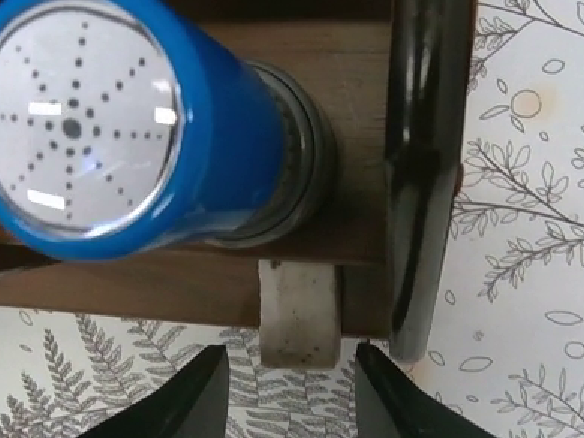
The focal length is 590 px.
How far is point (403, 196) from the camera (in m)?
0.074
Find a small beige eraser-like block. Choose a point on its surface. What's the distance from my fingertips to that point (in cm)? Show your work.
Where the fingertips would meet: pixel (290, 360), depth ~ 14.9 cm
Small beige eraser-like block: pixel (300, 329), depth ~ 14.0 cm
Ahead = object depth - fingertip depth = 14.0 - 14.9 = -0.9 cm
Right of the fingertips ~ 0.2 cm
Down from the fingertips ~ -0.8 cm
Distance = sqrt(ahead**2 + right**2 + down**2) = sqrt((-0.9)**2 + 0.2**2 + (-0.8)**2) = 1.2 cm
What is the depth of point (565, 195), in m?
0.187
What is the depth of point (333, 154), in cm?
10.6
